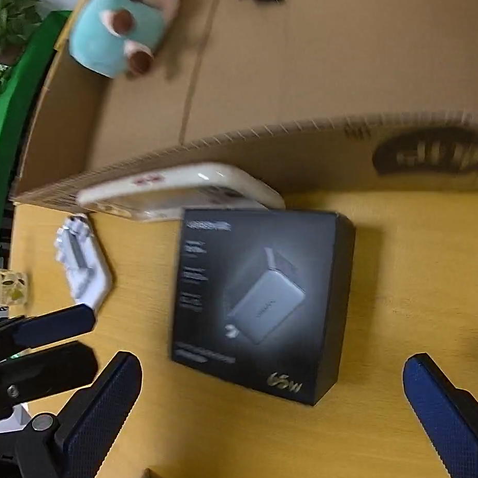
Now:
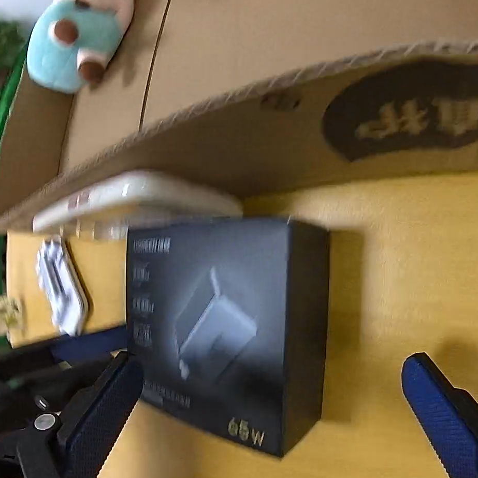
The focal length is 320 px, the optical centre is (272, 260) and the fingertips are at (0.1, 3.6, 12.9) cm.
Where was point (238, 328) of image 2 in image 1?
[288, 297]
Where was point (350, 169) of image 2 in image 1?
[379, 181]
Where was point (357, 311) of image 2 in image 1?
[374, 293]
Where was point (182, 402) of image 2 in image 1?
[226, 359]
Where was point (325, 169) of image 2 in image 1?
[360, 179]
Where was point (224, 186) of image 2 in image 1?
[271, 183]
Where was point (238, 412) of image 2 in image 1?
[280, 367]
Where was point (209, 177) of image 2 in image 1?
[262, 175]
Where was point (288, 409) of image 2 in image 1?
[321, 367]
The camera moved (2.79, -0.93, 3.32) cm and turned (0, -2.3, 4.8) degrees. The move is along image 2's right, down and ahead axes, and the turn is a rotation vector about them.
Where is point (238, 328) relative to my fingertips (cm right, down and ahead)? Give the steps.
Match in image 1: (288, 297)
Lens distortion: small
With the camera's turn undone = (288, 297) rotated by (0, 2.3, -4.8) degrees = (304, 295)
Shift in x = 304 − 238 = 66 px
Pixels from centre = 304 − 272 = 32 px
Depth = (focal length × move right − pixels from centre × move ahead) / shift = (320 × 2.79 − 32 × 3.32) / 66 = (892.8 − 106.24) / 66 = 786.56 / 66 = 11.9 cm
Right of the camera = (x − centre x) × depth / focal length = (238 − 272) × 11.9 / 320 = -1.3 cm
Down from the camera = (y − centre y) × depth / focal length = (328 − 260) × 11.9 / 320 = 2.5 cm
From the fingertips = (right, down, depth) − fingertips = (-1.3, 2.5, 11.9) − (0.1, 3.6, 12.9) = (-1.4, -1.1, -1.0) cm
Would the fingertips close on that exact spot? maybe
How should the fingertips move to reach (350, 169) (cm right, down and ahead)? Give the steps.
Match in image 1: (379, 181)
Lens distortion: too large to triangulate
Depth by eye ≈ 12.0 cm
Right of the camera ≈ 3.1 cm
Down from the camera ≈ -3.6 cm
From the fingertips = (right, down, depth) − fingertips = (3.1, -3.6, 12.0) − (0.1, 3.6, 12.9) = (3.0, -7.2, -0.9) cm
Would the fingertips close on that exact spot? no
